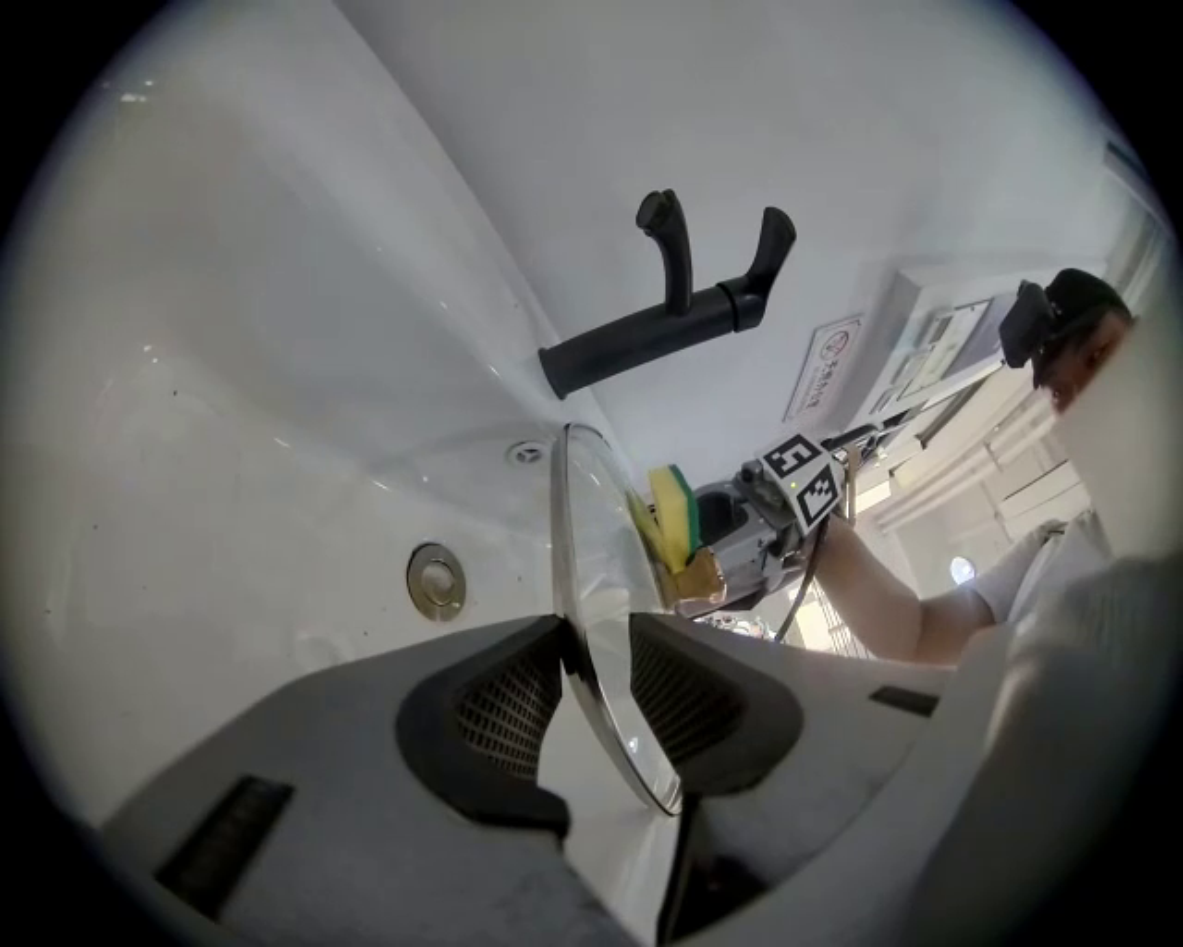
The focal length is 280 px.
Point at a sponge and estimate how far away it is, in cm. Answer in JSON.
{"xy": [675, 504], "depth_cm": 24.4}
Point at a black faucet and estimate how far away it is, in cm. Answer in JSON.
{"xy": [692, 317], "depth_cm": 18.8}
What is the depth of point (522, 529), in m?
0.290
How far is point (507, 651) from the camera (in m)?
0.070
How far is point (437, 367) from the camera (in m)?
0.124
